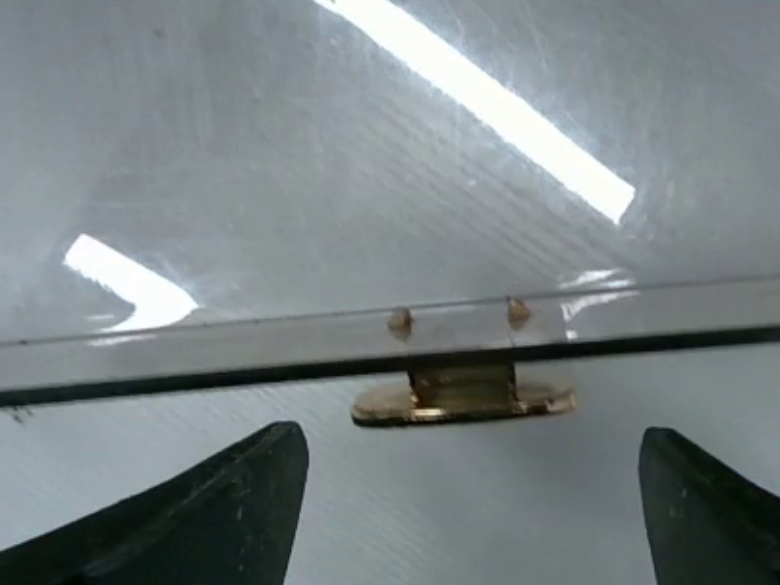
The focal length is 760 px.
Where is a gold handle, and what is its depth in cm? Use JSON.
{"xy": [464, 398], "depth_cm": 24.9}
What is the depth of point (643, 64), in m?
0.240
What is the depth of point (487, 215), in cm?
24.5
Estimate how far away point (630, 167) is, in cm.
24.4
